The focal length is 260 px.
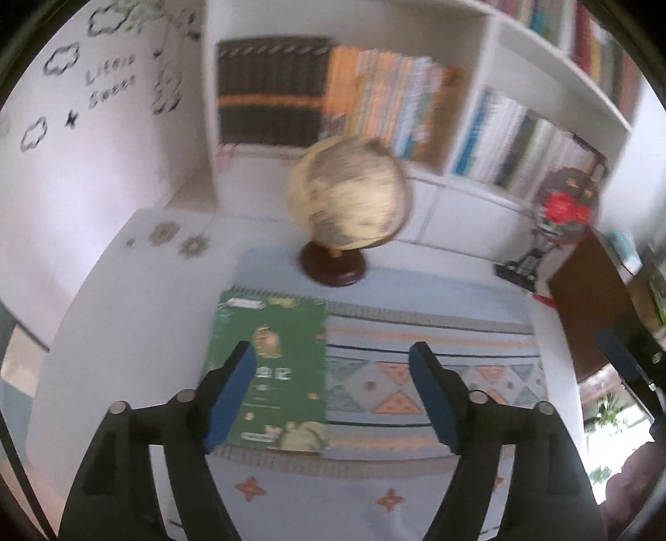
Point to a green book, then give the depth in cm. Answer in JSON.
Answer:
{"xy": [271, 371], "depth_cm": 32.1}

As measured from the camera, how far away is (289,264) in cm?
52.2

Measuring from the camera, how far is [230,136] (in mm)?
455

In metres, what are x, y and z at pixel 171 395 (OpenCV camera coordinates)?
(-0.255, 0.190, 0.320)

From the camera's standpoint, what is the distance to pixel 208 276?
18.83 inches

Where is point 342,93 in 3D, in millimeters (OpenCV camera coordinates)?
(23, -358, 406)

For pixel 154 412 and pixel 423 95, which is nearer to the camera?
pixel 154 412

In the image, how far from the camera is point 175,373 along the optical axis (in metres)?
0.345

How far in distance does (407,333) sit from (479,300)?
0.224 metres

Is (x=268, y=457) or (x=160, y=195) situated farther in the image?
(x=160, y=195)

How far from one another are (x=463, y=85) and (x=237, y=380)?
553mm

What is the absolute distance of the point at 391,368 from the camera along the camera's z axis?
406 mm

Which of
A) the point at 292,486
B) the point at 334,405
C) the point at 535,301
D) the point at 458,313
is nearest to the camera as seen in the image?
the point at 292,486

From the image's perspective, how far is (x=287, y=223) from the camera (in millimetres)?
603

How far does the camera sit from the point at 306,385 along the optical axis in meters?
0.315

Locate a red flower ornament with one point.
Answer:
[564,208]

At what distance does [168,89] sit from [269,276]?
77.32 inches

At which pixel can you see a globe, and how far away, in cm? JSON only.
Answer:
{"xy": [348, 200], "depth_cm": 33.3}

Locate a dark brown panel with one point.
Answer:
(591, 304)

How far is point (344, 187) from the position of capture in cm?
32.7

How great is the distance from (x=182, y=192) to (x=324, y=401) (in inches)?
87.58
